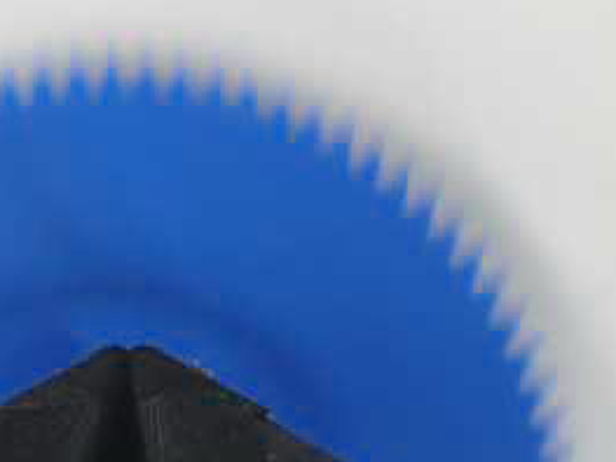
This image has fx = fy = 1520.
Q1. Which of these two is further from the camera: point column 99, row 48, point column 263, row 141?
A1. point column 99, row 48

Q2. Report the depth value at point column 371, row 71.
A2. 23.3 cm

Q3. the depth at point column 551, row 348?
A3. 22.5 cm

Q4. Give the depth of point column 368, row 170 relative to the camera.
A4. 18.2 cm

Q5. Please tell me the depth of point column 324, row 5 as seen from the camera.
A5. 23.4 cm

